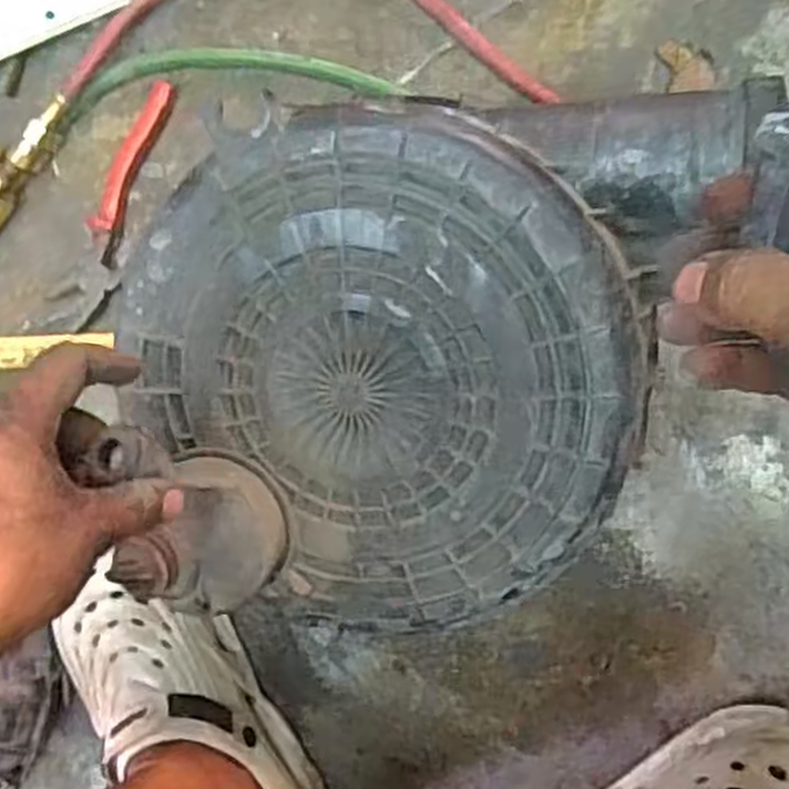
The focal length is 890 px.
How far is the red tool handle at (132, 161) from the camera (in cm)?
68.7
